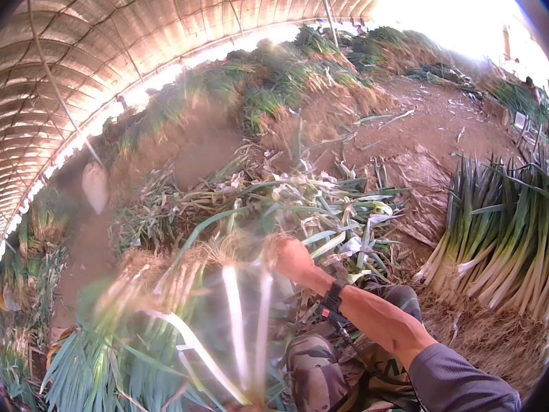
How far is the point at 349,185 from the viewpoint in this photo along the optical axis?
116.7cm

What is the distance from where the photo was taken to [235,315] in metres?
0.33

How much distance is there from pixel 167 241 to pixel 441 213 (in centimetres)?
168.8

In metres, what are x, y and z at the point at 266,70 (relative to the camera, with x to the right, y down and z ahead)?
(-0.069, -1.394, 1.860)

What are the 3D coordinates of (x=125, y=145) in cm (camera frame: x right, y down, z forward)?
(-182.3, -76.9, 205.8)

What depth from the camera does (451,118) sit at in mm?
1216

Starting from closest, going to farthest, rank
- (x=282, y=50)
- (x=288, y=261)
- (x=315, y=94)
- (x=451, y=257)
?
(x=288, y=261)
(x=451, y=257)
(x=315, y=94)
(x=282, y=50)

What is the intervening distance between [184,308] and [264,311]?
1.284ft

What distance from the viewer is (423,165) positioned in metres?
1.10

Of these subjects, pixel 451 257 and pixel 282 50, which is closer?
pixel 451 257

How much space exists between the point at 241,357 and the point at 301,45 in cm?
284.2

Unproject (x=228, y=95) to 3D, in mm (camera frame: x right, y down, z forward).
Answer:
(-481, -1198, 2029)

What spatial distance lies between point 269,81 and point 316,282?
1.94 metres

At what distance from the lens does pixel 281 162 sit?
149.8 cm

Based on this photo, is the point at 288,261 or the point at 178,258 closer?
the point at 288,261

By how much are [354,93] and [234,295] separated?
189.4 centimetres

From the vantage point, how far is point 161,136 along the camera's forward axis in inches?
80.87

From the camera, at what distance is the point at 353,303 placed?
31.0 cm

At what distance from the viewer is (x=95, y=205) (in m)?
1.76

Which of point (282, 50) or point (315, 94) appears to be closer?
point (315, 94)

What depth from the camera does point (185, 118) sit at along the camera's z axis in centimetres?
203.6

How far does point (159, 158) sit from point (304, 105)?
1.59 m

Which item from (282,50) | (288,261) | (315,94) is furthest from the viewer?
(282,50)
